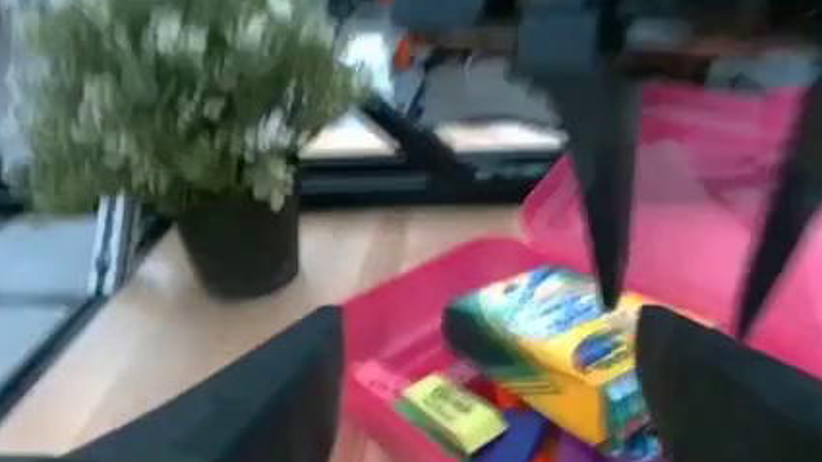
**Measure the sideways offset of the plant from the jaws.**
12.2 cm to the left

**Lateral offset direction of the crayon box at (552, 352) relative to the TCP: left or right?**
Right

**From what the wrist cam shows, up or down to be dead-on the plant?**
Up

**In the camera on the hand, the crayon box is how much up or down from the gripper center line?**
8.1 cm down

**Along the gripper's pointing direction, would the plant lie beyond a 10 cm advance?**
Yep

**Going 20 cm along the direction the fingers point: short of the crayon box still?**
Nope

